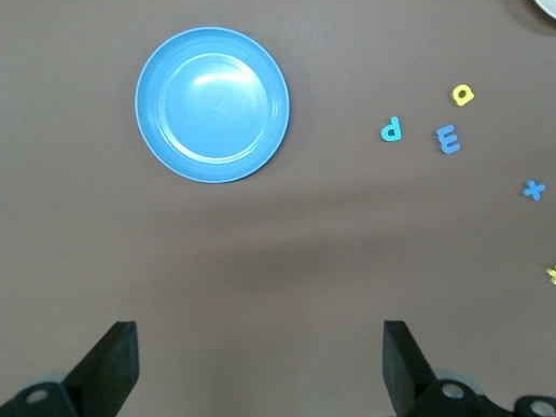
Does the blue plate stretch wider than 0.49 m?
A. No
B. Yes
Answer: A
How far from the camera would you say the blue plate is?
A. 1.057 m
B. 0.551 m
C. 0.287 m
Answer: B
